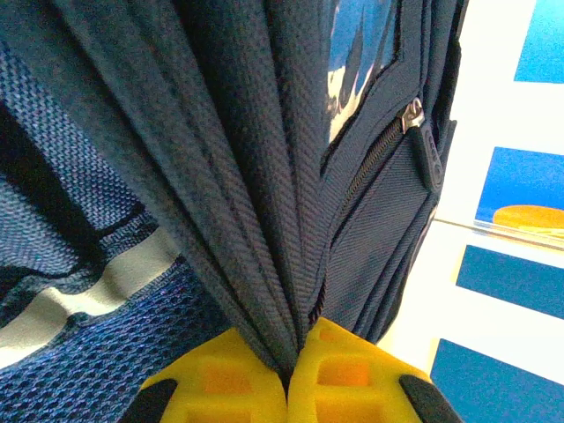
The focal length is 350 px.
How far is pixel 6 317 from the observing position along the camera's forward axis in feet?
0.279

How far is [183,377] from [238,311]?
0.051ft

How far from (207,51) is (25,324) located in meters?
0.081

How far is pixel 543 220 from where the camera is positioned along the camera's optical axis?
62.5 cm

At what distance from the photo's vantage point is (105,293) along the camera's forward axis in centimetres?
9.3

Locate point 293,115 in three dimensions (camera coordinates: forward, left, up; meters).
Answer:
(0.072, -0.002, 0.020)

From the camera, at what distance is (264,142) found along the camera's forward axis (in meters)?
0.069

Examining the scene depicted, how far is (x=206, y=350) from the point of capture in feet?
0.246

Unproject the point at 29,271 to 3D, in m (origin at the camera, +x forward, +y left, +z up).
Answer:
(0.086, 0.064, -0.015)

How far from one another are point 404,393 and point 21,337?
91 millimetres

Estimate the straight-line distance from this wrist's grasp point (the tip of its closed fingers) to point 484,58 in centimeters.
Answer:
44.0

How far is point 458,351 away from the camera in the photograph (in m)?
0.662

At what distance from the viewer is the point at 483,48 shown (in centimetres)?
39.0

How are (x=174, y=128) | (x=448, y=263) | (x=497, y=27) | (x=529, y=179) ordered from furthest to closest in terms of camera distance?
(x=448, y=263)
(x=529, y=179)
(x=497, y=27)
(x=174, y=128)

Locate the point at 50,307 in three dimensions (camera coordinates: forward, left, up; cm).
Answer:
(9.0, 6.1, -2.5)

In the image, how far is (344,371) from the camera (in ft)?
0.237

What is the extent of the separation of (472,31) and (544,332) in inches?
22.12

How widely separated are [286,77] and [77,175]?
53 millimetres

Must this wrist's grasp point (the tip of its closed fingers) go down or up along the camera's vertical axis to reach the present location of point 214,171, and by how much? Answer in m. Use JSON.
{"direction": "up", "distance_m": 0.042}

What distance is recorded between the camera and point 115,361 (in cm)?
9.9

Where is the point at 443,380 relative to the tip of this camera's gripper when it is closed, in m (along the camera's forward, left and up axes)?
(0.555, -0.303, -0.285)

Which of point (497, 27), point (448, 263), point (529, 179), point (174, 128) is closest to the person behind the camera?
point (174, 128)

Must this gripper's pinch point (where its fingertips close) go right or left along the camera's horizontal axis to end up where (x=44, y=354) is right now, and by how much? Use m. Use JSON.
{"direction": "left", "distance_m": 0.064}

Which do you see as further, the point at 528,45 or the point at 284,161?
the point at 528,45

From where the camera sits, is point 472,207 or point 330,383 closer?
point 330,383
